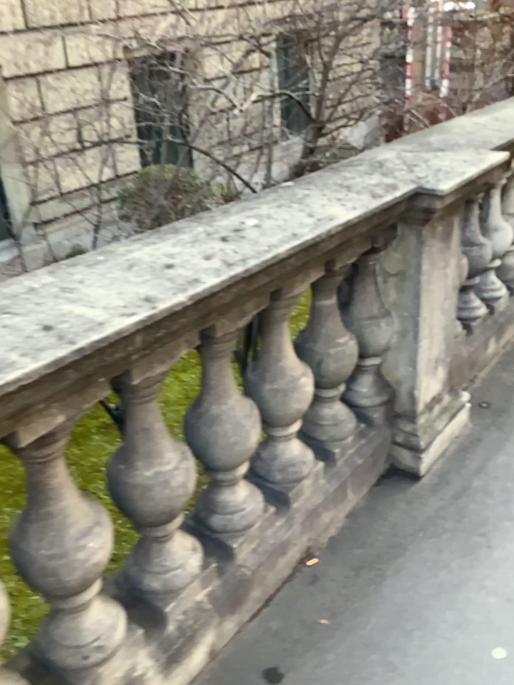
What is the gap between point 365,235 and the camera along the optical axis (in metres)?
1.92

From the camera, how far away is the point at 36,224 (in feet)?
7.94

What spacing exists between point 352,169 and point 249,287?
76 cm

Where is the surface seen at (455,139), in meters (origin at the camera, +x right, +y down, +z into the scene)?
(0.69, -0.71, 2.50)

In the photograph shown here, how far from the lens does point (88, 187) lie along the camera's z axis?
2591 millimetres

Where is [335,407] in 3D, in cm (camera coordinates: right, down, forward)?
(24, 20, 222)

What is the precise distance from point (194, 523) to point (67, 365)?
2.77 ft

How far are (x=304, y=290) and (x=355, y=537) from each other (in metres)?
0.79

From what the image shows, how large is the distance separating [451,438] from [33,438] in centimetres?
183

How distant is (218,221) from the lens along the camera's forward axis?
1687 mm

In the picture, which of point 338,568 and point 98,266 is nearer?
point 98,266

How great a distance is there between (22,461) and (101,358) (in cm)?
27

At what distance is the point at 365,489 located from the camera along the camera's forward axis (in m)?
2.41

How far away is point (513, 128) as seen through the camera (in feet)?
8.63

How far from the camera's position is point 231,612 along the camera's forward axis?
190cm

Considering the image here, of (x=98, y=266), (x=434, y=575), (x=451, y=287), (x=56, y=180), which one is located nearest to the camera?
(x=98, y=266)

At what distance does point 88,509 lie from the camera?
148 cm

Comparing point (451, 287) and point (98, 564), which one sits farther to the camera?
point (451, 287)

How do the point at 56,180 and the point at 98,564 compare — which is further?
the point at 56,180

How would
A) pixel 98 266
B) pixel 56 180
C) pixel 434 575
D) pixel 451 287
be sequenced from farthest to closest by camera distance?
1. pixel 451 287
2. pixel 56 180
3. pixel 434 575
4. pixel 98 266

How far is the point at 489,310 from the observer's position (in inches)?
129

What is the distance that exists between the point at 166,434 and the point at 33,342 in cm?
94

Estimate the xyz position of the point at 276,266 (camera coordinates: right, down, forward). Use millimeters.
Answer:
(43, -168, 1593)
